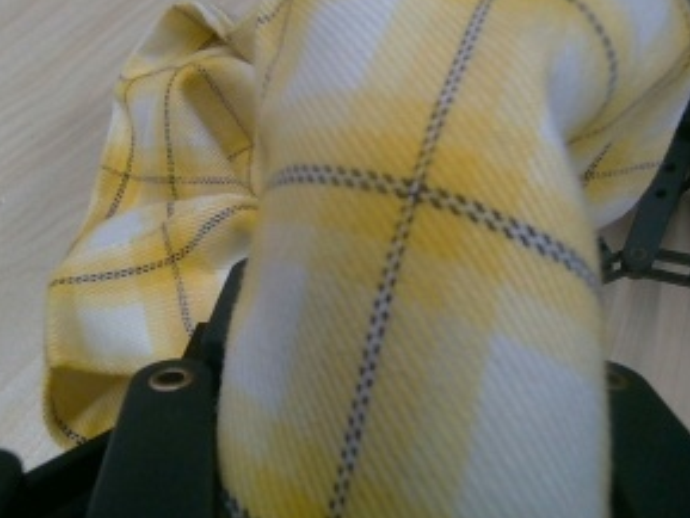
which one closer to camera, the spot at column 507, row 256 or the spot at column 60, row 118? spot at column 507, row 256
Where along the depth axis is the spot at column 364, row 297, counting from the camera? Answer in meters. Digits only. 0.058
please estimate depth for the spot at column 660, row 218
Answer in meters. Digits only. 0.190
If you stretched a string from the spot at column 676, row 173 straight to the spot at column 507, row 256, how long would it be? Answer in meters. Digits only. 0.170
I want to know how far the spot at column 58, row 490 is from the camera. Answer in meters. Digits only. 0.069
